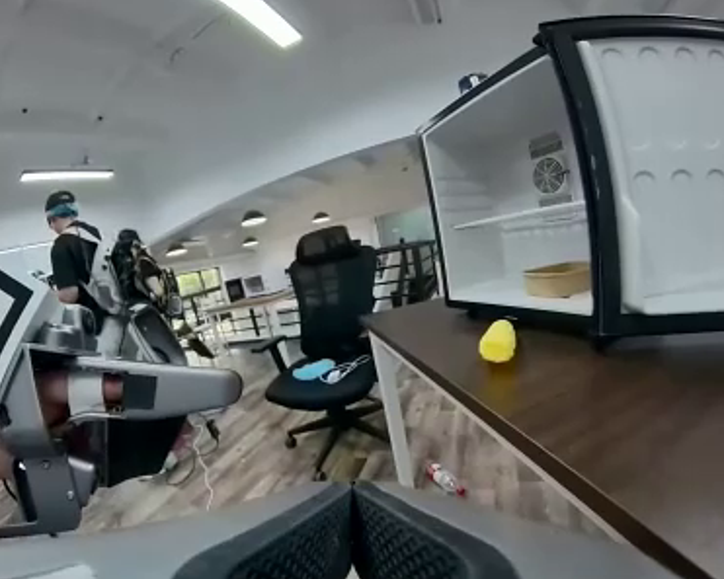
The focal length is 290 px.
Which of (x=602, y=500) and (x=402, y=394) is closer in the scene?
(x=602, y=500)

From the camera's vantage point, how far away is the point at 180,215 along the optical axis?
4.311 meters

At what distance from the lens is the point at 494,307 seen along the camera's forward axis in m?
0.618

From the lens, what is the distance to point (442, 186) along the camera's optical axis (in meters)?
0.730

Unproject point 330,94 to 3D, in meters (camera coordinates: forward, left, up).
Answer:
(3.187, 0.349, 2.291)

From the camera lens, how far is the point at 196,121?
3511mm

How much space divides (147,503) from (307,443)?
3.240ft

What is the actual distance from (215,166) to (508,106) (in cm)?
430.8

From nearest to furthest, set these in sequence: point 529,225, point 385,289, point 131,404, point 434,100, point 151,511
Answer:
point 131,404
point 529,225
point 151,511
point 434,100
point 385,289

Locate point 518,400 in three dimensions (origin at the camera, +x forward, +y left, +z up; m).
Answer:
(0.316, -0.189, -0.130)

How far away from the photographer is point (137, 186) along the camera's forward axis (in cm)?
413.3

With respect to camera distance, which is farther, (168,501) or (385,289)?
(385,289)

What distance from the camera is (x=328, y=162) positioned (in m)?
3.630

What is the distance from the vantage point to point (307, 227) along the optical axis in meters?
5.023

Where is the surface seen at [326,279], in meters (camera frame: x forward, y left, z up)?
(1.646, 0.196, 0.056)

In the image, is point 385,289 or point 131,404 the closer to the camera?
point 131,404

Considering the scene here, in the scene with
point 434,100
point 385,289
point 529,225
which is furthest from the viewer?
point 385,289

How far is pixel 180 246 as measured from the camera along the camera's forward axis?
206.48 inches

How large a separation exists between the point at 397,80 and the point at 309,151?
4.338 feet

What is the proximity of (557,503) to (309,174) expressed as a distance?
13.689 feet

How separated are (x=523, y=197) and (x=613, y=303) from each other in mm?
448

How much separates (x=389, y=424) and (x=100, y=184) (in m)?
5.607

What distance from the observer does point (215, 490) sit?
122.7cm
